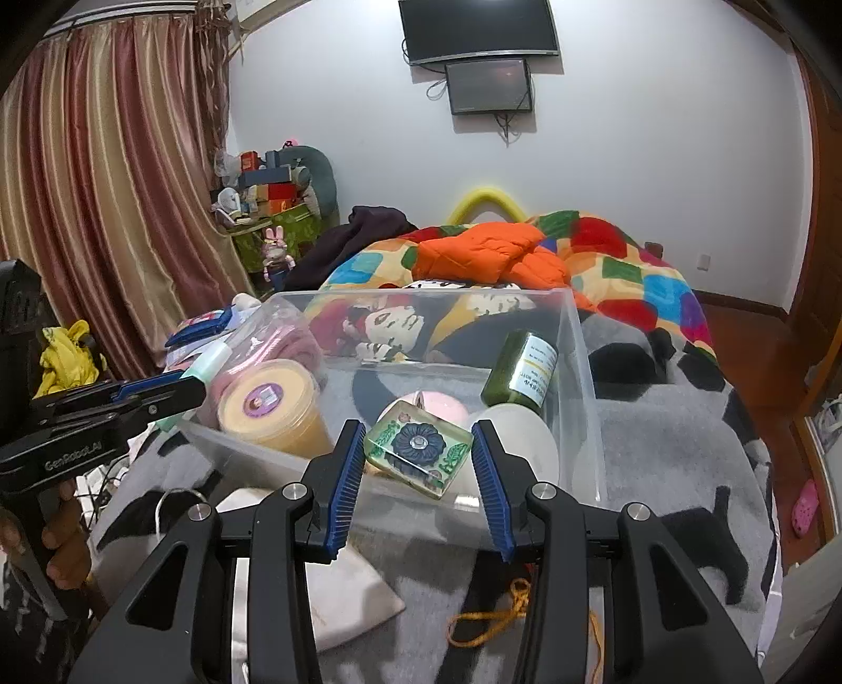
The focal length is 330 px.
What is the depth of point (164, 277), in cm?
129.6
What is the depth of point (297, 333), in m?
0.240
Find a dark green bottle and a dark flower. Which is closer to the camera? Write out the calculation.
Dark green bottle: pixel (522, 369), depth ≈ 19.4 cm
Dark flower: pixel (419, 448), depth ≈ 11.6 cm
Compare the depths: 11.6 < 19.4
Closer: dark flower
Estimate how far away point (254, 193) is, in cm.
139.9
